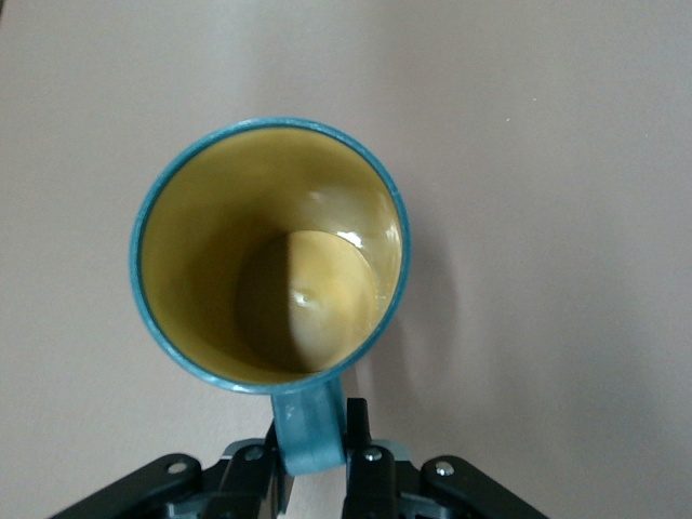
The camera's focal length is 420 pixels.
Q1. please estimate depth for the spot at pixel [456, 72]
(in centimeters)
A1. 25.2 centimeters.

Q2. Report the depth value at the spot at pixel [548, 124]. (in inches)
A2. 9.4 inches.

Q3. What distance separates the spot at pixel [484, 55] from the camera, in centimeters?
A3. 25.4 centimeters.

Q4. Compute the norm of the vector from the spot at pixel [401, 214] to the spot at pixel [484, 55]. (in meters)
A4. 0.180 meters.

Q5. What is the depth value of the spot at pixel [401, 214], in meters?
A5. 0.130 meters.

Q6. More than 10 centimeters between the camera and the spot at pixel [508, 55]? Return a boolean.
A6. True

